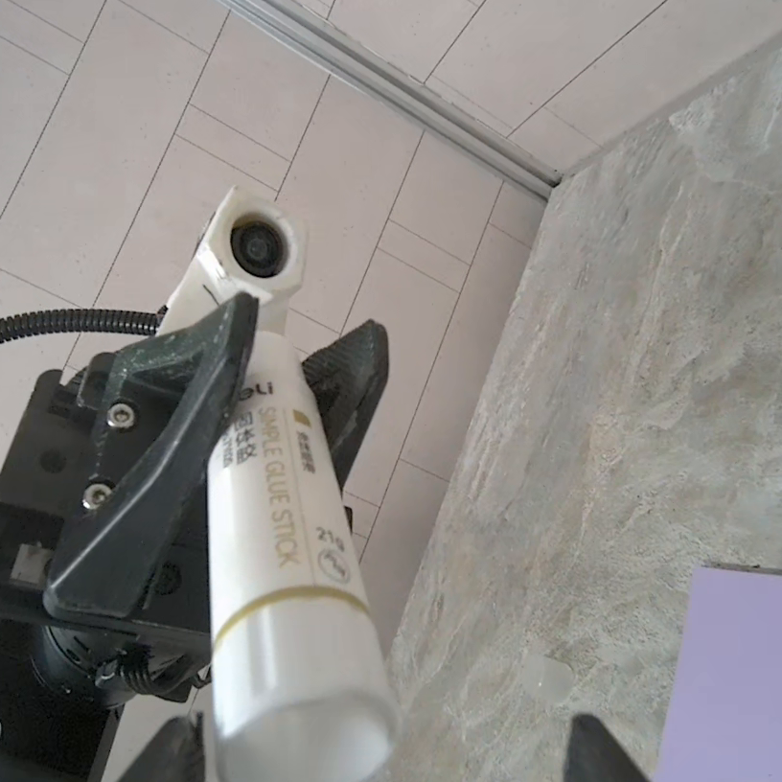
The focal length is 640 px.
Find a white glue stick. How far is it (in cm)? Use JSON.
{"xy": [308, 718], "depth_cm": 8.9}
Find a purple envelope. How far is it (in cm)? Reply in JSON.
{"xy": [780, 766], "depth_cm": 29.2}
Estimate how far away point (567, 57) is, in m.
0.66
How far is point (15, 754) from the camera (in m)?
0.23
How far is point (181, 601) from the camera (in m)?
0.17
